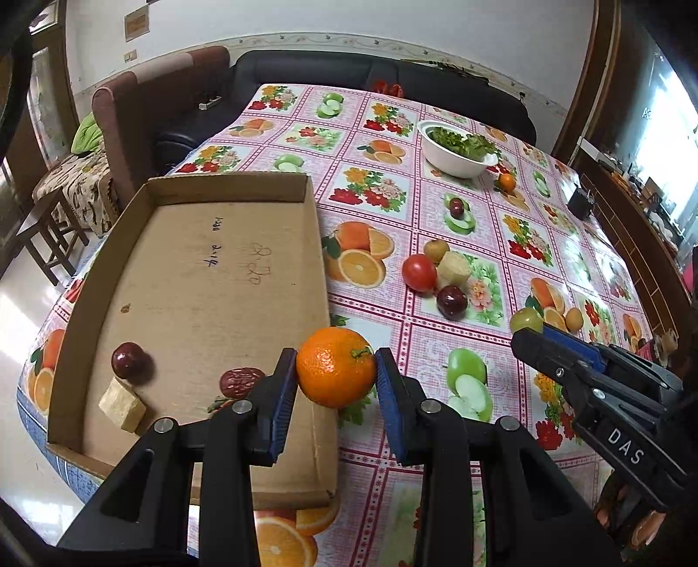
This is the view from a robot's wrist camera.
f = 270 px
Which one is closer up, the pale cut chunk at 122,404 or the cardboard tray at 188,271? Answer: The pale cut chunk
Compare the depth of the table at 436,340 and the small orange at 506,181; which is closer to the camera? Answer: The table
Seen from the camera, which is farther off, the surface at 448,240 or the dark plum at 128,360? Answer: The surface at 448,240
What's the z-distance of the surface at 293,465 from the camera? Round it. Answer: 0.14m
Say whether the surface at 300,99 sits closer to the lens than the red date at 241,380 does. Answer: Nope
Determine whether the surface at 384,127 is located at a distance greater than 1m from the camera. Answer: Nope
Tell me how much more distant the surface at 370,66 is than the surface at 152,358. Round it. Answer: 0.93m
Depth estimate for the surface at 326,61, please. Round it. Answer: 1.11m
